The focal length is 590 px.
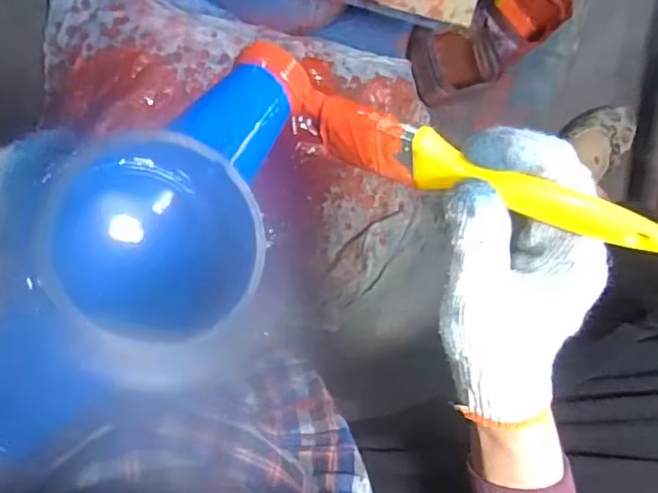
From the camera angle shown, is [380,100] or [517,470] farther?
[380,100]

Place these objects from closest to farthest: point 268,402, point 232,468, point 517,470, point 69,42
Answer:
point 517,470 → point 232,468 → point 268,402 → point 69,42

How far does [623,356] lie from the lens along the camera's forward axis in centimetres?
41.5

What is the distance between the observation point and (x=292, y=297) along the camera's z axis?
71.3 centimetres

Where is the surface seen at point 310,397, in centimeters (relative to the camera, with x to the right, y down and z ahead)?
(-1.3, 11.2, 43.8)

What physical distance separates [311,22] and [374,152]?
46.6 centimetres

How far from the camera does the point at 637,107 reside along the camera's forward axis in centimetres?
78.9

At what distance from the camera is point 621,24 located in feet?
2.65

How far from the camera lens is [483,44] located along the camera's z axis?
690mm

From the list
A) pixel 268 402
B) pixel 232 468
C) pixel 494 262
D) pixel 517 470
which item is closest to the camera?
pixel 494 262

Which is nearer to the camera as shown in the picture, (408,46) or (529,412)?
(529,412)

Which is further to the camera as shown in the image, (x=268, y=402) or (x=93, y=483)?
(x=268, y=402)

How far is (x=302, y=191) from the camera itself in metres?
0.71

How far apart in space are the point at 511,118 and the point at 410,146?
1.785 feet

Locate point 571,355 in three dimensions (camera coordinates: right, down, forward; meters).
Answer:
(0.180, 0.081, 0.435)

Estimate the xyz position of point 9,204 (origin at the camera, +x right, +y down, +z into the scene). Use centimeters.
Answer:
(-13.1, -1.7, 23.9)

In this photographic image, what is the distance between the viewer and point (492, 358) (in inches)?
11.22

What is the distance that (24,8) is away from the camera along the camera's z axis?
0.67 m

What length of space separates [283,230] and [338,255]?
0.07 meters

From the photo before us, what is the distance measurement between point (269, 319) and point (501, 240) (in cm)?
47.6

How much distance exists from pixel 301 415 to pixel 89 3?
537 mm

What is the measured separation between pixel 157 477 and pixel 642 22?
84.1 cm

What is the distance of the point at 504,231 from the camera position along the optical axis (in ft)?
0.88
